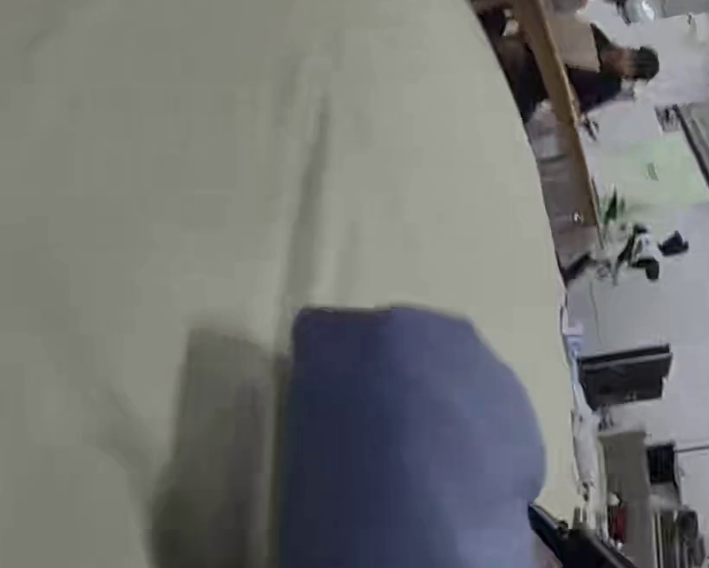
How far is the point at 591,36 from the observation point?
167.3 centimetres

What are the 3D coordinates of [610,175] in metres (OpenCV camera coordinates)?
(2.699, -1.311, 4.905)

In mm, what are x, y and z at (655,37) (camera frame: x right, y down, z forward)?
(3772, -3575, 5426)

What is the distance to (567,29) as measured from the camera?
5.524ft

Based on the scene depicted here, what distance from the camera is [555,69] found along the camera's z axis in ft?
5.084

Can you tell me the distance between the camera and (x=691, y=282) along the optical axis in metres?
5.898

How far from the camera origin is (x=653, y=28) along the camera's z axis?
546.7cm

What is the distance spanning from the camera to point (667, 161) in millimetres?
4725

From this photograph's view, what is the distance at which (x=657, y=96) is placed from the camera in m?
5.840

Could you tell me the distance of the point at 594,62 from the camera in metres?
1.788

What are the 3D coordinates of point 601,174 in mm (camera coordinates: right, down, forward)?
(2621, -1329, 4961)

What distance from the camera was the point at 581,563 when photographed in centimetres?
19.7
